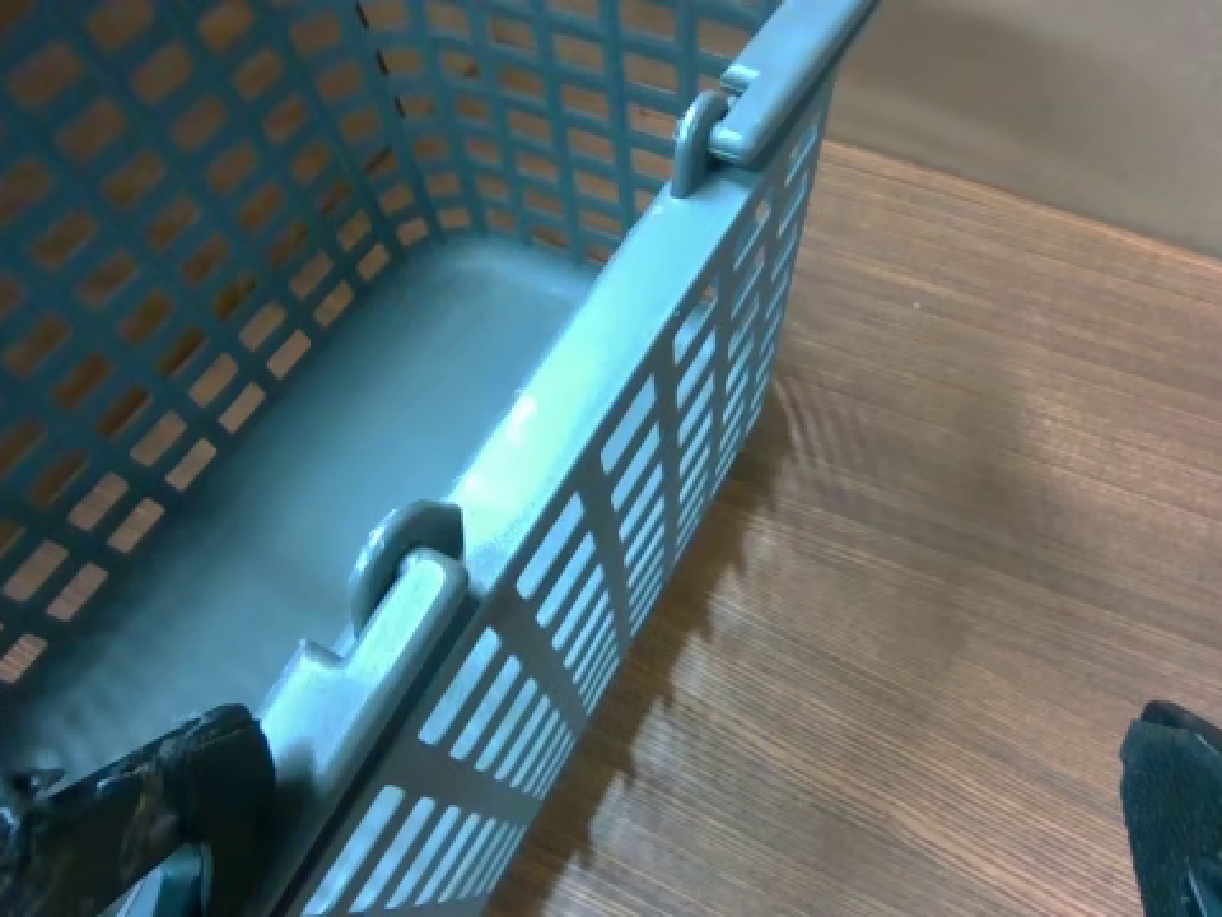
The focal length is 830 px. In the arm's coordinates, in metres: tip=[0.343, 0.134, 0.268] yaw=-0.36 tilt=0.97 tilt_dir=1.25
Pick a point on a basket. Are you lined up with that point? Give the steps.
Basket: pixel (339, 258)
Going straight down, the gripper lands at: (742, 874)
Offset right in the picture ≈ -0.209 m
Offset up in the picture ≈ 0.292 m
Picture right, in the arm's axes = (cos(yaw), sin(yaw)) = (cos(-0.36), sin(-0.36)) = (0.936, -0.352)
Picture up, in the arm's axes = (-sin(yaw), cos(yaw)) = (0.352, 0.936)
Move = offset right × picture right + offset up × picture up = -0.209 × (0.936, -0.352) + 0.292 × (0.352, 0.936) = (-0.093, 0.347) m
Goal = tip + move = (0.343, 0.134) + (-0.093, 0.347) = (0.250, 0.481) m
Distance to move = √((-0.093)² + 0.347²) = 0.359 m
Lined up (within 0.02 m)? 0.359 ≥ 0.02, so no
